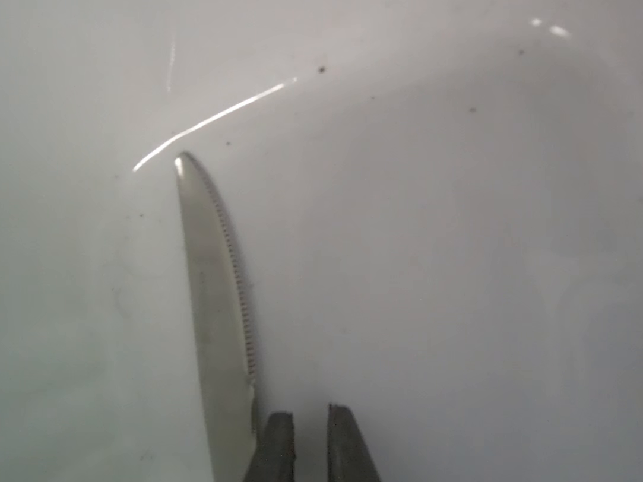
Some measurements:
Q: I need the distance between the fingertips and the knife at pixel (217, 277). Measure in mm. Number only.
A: 40
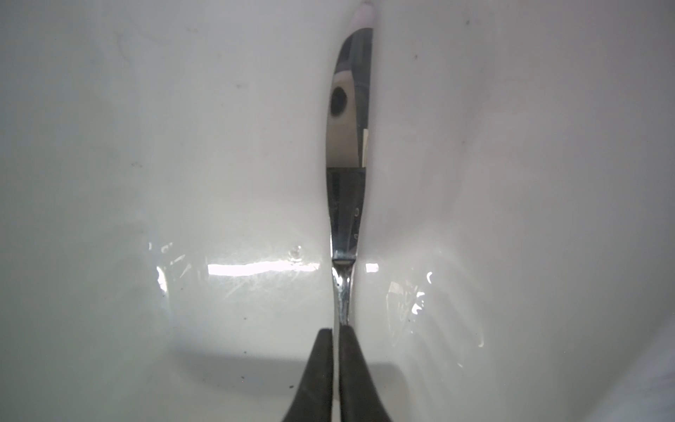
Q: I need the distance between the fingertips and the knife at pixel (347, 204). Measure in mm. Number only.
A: 51
